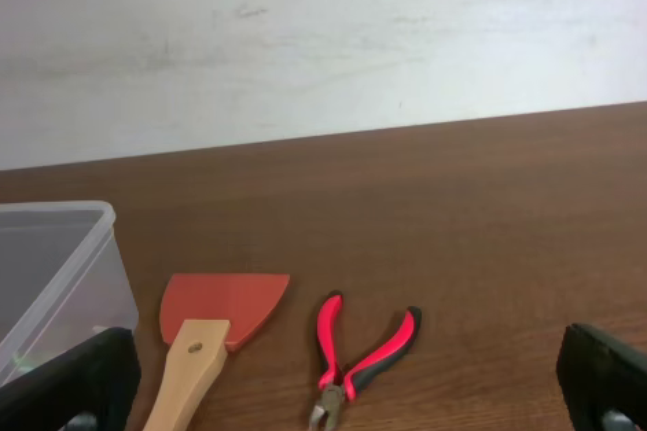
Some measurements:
### If I crop the image to keep only what lies right of the gripper, will the wooden handle at 195,356 still be in the crop?
1. no 2. yes
1

### Turning the camera which way, right or left, would fail to move the wooden handle at 195,356 toward the centre of the frame?
1. right 2. left
1

